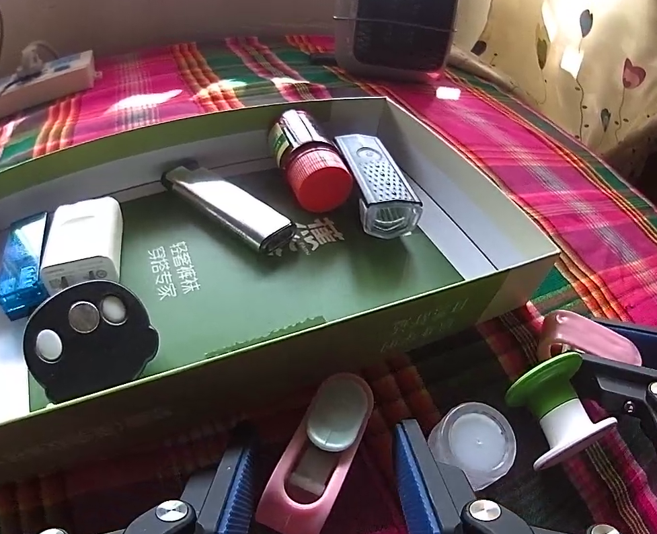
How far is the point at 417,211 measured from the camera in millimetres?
188

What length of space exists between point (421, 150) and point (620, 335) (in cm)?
14.2

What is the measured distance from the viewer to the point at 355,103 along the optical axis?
236mm

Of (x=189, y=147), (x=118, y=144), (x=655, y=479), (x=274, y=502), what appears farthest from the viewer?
(x=189, y=147)

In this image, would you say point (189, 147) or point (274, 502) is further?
point (189, 147)

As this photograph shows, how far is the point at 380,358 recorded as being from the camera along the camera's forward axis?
14.3cm

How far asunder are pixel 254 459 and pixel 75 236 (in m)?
0.114

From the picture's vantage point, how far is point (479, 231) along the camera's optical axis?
0.653 ft

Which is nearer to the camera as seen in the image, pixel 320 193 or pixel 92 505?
pixel 92 505

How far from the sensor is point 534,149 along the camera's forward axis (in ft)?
1.057

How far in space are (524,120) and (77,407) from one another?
437 mm

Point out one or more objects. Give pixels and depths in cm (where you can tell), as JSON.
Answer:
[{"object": "small clear jar", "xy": [476, 446]}, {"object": "heater", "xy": [395, 12], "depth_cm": 33.1}, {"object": "green box", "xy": [190, 412], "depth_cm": 11.1}, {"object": "green-and-white spool", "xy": [560, 405], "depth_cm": 11.8}, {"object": "silver lighter", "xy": [230, 207], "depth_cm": 18.3}, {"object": "black key fob", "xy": [89, 338], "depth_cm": 11.6}]

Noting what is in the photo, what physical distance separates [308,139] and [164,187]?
3.07 inches

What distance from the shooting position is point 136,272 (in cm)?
16.2

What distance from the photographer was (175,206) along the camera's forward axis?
0.196m

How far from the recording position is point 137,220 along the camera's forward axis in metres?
0.186

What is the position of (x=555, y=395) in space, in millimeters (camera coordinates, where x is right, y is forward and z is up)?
(77, 120, -41)

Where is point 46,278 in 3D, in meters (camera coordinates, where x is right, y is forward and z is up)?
(-0.111, 0.136, -0.001)
